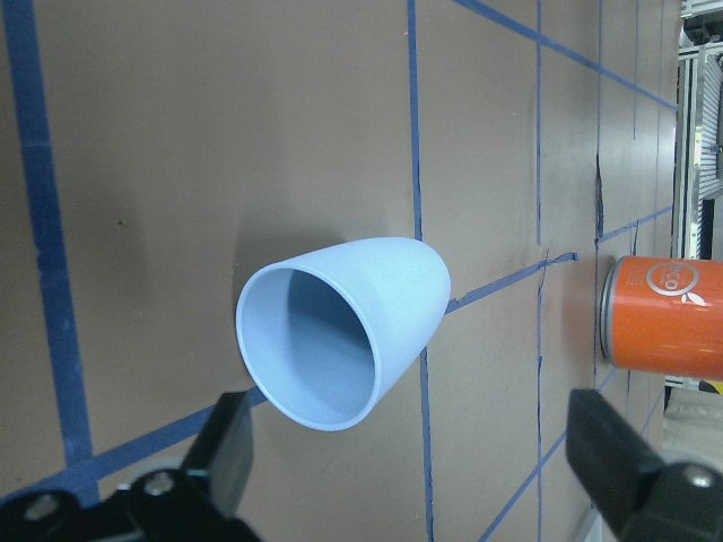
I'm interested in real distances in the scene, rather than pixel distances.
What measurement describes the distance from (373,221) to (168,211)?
140 millimetres

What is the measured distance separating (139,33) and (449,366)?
314 millimetres

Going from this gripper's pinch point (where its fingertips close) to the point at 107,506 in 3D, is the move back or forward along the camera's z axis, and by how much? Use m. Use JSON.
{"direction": "back", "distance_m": 0.059}

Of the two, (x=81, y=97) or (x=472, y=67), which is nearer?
(x=81, y=97)

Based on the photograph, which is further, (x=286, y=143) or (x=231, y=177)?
(x=286, y=143)

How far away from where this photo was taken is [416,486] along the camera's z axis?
39.3cm

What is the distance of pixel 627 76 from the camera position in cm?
82.7

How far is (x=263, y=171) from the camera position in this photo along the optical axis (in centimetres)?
25.6

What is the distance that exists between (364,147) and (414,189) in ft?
0.196

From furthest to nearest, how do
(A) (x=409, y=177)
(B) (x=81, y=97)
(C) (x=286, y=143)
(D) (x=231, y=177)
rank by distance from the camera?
(A) (x=409, y=177) > (C) (x=286, y=143) > (D) (x=231, y=177) > (B) (x=81, y=97)

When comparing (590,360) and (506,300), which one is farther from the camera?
(590,360)

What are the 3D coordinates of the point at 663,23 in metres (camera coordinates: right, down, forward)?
(0.577, -0.485, 1.036)

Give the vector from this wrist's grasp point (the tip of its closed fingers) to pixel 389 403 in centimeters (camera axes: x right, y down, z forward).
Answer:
(0.1, 5.2, 19.7)

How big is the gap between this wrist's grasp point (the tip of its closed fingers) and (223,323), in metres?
0.116

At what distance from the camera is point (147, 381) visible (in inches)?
8.45

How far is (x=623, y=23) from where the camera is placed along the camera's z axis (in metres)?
0.785

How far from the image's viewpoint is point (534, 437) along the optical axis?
597mm

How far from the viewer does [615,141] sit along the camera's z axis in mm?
795

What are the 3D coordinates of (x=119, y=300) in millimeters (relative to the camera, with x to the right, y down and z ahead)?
(-97, 12, 203)

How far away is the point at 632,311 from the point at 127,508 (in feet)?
2.575

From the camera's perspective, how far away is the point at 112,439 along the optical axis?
0.670 ft

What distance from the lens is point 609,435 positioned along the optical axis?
0.117m

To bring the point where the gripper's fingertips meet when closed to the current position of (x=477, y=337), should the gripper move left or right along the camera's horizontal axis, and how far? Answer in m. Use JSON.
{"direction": "right", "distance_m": 0.081}

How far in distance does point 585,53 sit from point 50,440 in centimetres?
68.5

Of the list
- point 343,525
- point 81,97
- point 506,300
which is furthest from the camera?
point 506,300

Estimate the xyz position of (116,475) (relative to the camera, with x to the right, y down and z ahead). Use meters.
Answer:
(-0.100, 0.081, 0.207)

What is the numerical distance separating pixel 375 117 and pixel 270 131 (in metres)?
0.087
